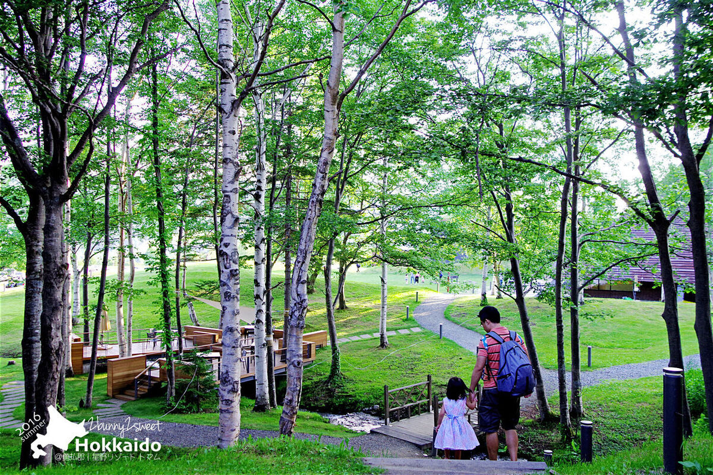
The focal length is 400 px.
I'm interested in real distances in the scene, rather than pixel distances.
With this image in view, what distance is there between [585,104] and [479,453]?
7.68 metres

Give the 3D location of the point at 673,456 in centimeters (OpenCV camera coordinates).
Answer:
(298, 206, 371)

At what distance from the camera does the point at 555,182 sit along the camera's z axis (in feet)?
35.8

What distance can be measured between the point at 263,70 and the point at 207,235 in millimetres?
8185

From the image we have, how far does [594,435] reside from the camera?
942 cm

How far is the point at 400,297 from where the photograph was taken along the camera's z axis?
108 ft

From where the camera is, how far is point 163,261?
11.5 metres

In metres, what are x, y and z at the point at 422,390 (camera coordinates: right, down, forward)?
(2.02, 4.69, 12.07)

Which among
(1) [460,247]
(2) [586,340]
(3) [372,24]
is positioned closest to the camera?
(3) [372,24]

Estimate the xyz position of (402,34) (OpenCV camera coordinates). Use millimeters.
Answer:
(1302, -5738, 11188)

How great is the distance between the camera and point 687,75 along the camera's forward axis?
536 cm

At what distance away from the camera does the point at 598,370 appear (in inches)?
617

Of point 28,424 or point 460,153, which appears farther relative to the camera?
point 460,153

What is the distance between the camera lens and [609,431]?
31.7 feet

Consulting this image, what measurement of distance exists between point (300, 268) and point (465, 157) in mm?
4967

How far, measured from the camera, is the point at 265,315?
11609mm

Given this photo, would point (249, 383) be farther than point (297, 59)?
Yes

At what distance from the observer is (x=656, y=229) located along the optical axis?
721 centimetres

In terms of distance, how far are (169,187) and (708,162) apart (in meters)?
26.4

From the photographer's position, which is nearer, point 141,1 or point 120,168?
point 141,1

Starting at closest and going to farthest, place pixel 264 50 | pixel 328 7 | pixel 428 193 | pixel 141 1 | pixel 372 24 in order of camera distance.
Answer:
pixel 264 50
pixel 141 1
pixel 328 7
pixel 372 24
pixel 428 193

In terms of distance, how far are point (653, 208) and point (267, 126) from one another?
9961 millimetres

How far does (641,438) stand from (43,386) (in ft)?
39.0
